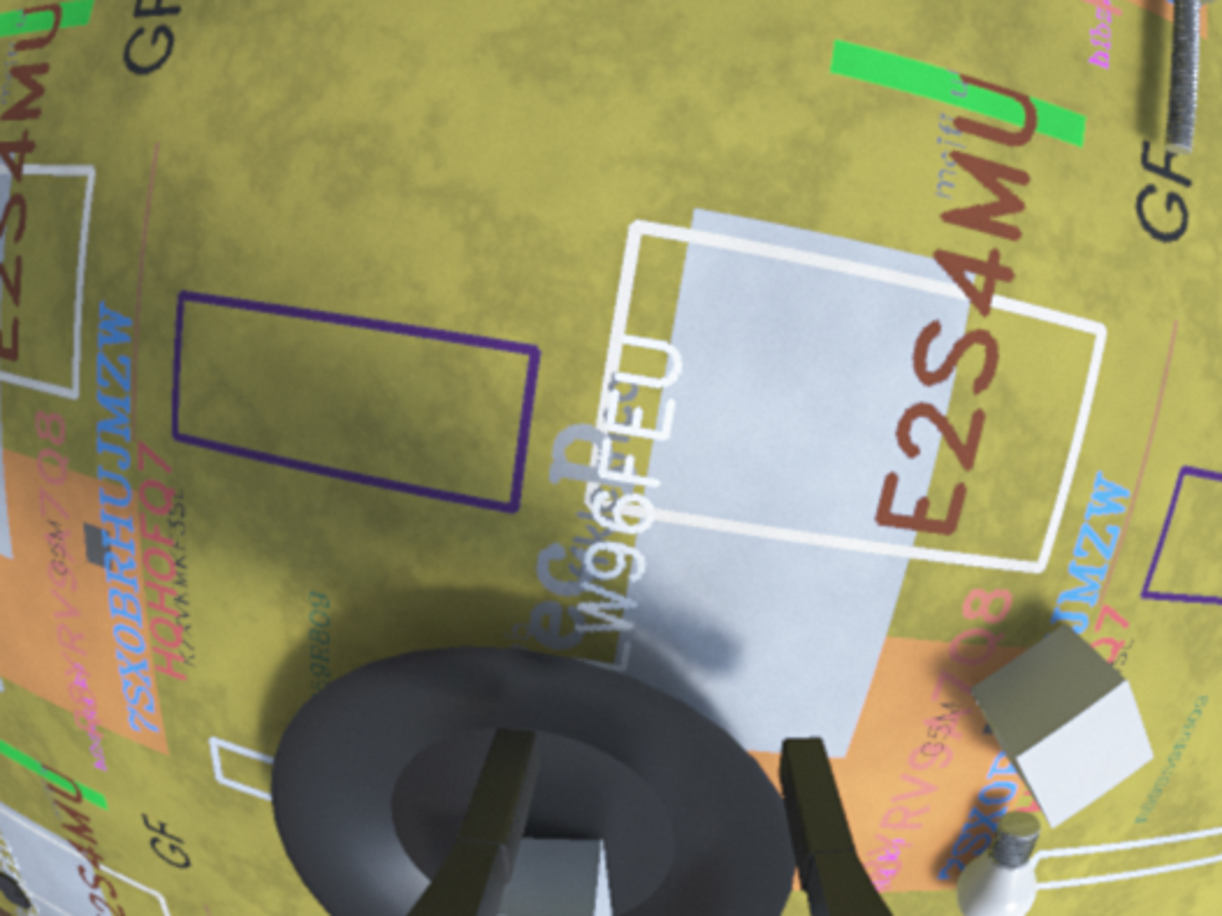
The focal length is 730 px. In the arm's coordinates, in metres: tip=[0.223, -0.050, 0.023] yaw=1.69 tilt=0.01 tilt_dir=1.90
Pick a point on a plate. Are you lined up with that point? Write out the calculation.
Plate: at (601, 778)
Going straight down, the gripper lands at: (659, 719)
Gap right in the picture ≈ -0.016 m
Gap up in the picture ≈ -0.029 m
Picture right, in the arm's axes = (cos(yaw), sin(yaw)) = (cos(1.69), sin(1.69)) = (-0.119, 0.993)
Picture up, in the arm's axes = (-sin(yaw), cos(yaw)) = (-0.993, -0.119)
Move = gap right · picture right + gap up · picture up = -0.016 · (-0.119, 0.993) + (-0.029) · (-0.993, -0.119) = (0.031, -0.012) m
Target = tip + move = (0.223, -0.050) + (0.031, -0.012) = (0.254, -0.062) m
Distance to move = √(0.031² + (-0.012)²) = 0.033 m
Lined up (within 0.02 m)? 0.033 ≥ 0.02, so no
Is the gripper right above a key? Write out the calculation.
Key: at (5, 887)
Going straight down, the gripper lands at: (659, 719)
Gap right in the picture ≈ -0.338 m
Gap up in the picture ≈ -0.187 m
Picture right, in the arm's axes = (cos(yaw), sin(yaw)) = (cos(1.69), sin(1.69)) = (-0.119, 0.993)
Picture up, in the arm's axes = (-sin(yaw), cos(yaw)) = (-0.993, -0.119)
Move = gap right · picture right + gap up · picture up = -0.338 · (-0.119, 0.993) + (-0.187) · (-0.993, -0.119) = (0.226, -0.313) m
Target = tip + move = (0.223, -0.050) + (0.226, -0.313) = (0.449, -0.363) m
Distance to move = √(0.226² + (-0.313)²) = 0.386 m
Lined up (within 0.02 m)? 0.386 ≥ 0.02, so no
